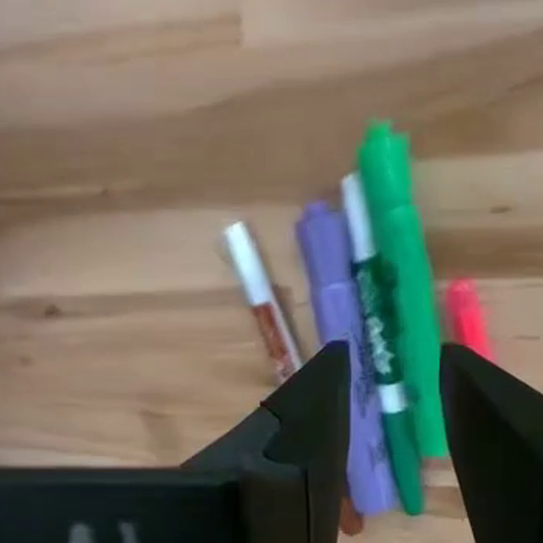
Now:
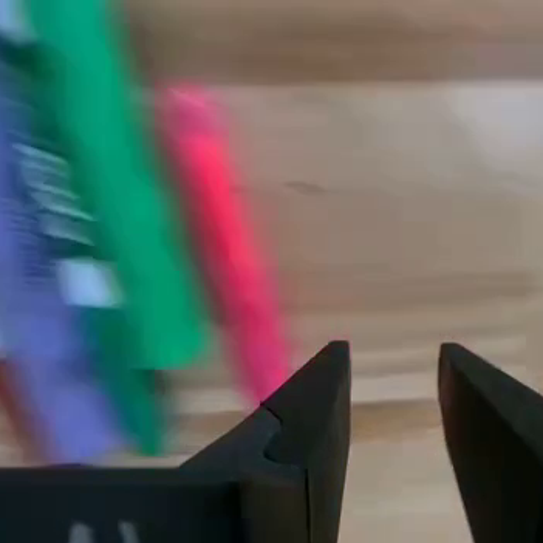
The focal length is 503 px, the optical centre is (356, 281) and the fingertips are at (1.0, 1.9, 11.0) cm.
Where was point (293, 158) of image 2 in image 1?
[525, 320]
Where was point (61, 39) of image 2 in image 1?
[393, 254]
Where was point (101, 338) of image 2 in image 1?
[390, 431]
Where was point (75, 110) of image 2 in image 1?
[398, 294]
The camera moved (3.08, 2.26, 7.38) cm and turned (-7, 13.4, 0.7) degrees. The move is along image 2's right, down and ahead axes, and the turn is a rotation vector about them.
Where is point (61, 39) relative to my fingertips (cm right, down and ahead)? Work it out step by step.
In image 1: (393, 254)
Lens distortion: small
Corrected for the turn = (393, 254) rotated by (7, -13.4, -0.7) degrees = (273, 191)
Parallax in x = 273 - 61 = 212 px
Pixels from centre = 273 - 356 = -83 px
Depth = (focal length * move right - pixels from centre * move ahead) / parallax = (503 * 3.08 - (-83) * 7.38) / 212 = (1549.24 - (-612.54)) / 212 = 2161.78 / 212 = 10.2 cm
Right of the camera = (x - centre x) * depth / focal length = (61 - 356) * 10.2 / 503 = -6.0 cm
Down from the camera = (y - centre y) * depth / focal length = (39 - 281) * 10.2 / 503 = -4.9 cm
Offset = (right, down, depth) - fingertips = (-6.0, -4.9, 10.2) - (1.0, 1.9, 11.0) = (-7.0, -6.8, -0.8) cm
Between the fingers? no
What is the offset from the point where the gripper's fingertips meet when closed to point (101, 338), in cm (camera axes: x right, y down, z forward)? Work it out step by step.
In image 1: (390, 431)
Lens distortion: small
Corrected for the turn = (390, 431) rotated by (7, -13.4, -0.7) degrees = (274, 367)
Parallax in x = 274 - 101 = 173 px
Pixels from centre = 274 - 356 = -82 px
Depth = (focal length * move right - pixels from centre * move ahead) / parallax = (503 * 3.08 - (-82) * 7.38) / 173 = (1549.24 - (-605.16)) / 173 = 2154.4 / 173 = 12.5 cm
Right of the camera = (x - centre x) * depth / focal length = (101 - 356) * 12.5 / 503 = -6.3 cm
Down from the camera = (y - centre y) * depth / focal length = (338 - 281) * 12.5 / 503 = 1.4 cm
Offset = (right, down, depth) - fingertips = (-6.3, 1.4, 12.5) - (1.0, 1.9, 11.0) = (-7.3, -0.5, 1.5) cm
Between the fingers? no
